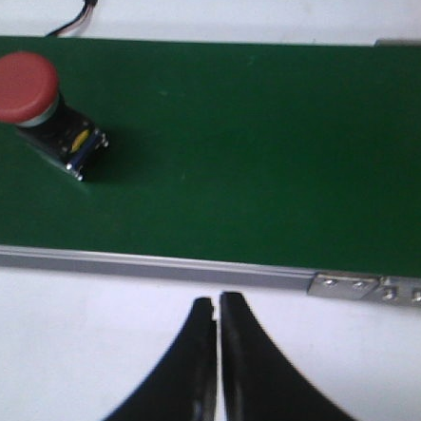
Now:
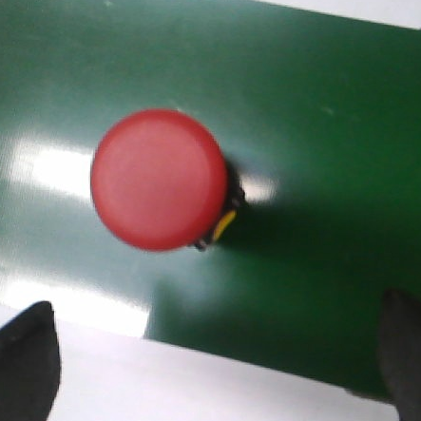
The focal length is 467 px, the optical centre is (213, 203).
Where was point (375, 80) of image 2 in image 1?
[298, 70]
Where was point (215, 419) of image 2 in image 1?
hidden
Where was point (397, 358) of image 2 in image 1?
on the gripper
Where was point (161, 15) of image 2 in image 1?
[152, 52]
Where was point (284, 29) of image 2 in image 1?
[234, 50]
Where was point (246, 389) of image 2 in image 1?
hidden
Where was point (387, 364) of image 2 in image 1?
on the gripper
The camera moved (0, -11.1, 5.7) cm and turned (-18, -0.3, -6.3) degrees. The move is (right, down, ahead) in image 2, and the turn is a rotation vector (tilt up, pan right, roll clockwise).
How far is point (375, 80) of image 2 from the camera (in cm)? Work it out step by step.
In image 1: (298, 70)
Lens distortion: small
Corrected for the turn = (298, 70) rotated by (18, 0.3, 6.3) degrees = (339, -98)
Shift in y = -98 - 80 = -178 px
Pixels from centre = -98 - 203 = -301 px
Depth = (focal length * move down - pixels from centre * move ahead) / shift = (467 * (-11.1) - (-301) * 5.7) / (-178) = (-5183.7 - (-1715.7)) / (-178) = -3468 / (-178) = 19.5 cm
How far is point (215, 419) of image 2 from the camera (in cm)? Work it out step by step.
In image 1: hidden, so can't triangulate
Depth ~ 26.3 cm
